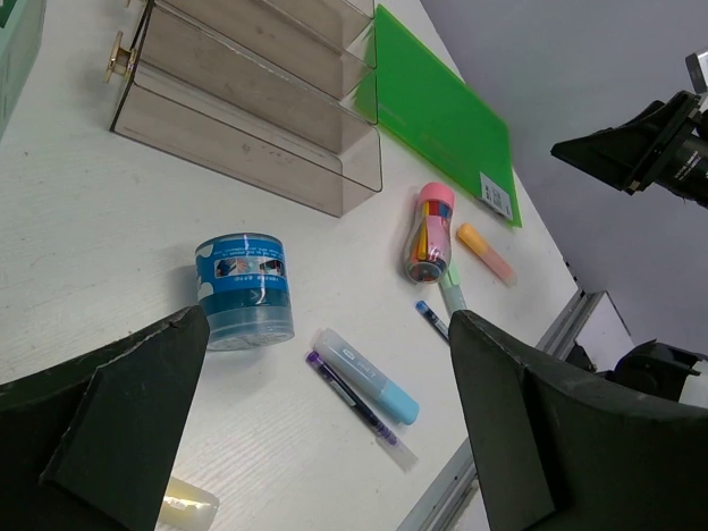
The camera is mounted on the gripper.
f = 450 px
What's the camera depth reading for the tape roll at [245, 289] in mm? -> 292 millimetres.
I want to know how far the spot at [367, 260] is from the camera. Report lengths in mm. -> 461 millimetres.
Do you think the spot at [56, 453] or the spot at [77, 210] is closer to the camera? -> The spot at [56, 453].
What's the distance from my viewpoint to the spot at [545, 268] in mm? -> 709 millimetres.
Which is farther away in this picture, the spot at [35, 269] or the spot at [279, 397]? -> The spot at [279, 397].
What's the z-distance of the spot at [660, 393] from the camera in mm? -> 504 millimetres.
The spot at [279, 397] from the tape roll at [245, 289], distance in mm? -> 103 millimetres.
